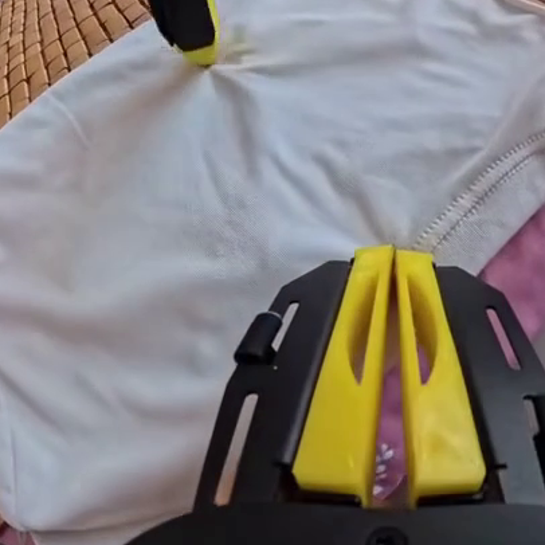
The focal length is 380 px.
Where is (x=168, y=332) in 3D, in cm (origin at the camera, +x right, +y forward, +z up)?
(-6.2, 22.5, -3.5)

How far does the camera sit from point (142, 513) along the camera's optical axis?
0.19 m

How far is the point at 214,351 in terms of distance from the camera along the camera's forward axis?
0.22m

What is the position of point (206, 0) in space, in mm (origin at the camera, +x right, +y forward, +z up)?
(-60, 228, 184)

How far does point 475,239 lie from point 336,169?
9.7 centimetres

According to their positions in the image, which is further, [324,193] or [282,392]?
[324,193]

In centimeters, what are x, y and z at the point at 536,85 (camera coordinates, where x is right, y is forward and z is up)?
(17.4, 19.5, 13.2)

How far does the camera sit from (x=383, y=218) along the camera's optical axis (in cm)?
21.4

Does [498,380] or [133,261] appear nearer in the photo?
[498,380]

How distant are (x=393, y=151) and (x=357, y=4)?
17.0 centimetres

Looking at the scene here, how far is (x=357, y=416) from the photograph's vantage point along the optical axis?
0.07 meters

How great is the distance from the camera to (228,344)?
0.21 meters

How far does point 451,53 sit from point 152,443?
1.107 feet

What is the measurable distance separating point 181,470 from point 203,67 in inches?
11.36

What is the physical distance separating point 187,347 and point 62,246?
13.6 centimetres

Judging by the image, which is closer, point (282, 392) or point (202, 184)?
point (282, 392)

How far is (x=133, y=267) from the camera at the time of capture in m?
0.25

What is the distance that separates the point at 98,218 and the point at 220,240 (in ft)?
0.34

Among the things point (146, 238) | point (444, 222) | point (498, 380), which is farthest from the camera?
point (146, 238)

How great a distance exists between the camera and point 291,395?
7.8 cm

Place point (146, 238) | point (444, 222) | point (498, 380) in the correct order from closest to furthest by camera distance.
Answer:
1. point (498, 380)
2. point (444, 222)
3. point (146, 238)

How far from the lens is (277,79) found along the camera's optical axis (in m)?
0.27

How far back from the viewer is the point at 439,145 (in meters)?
0.22
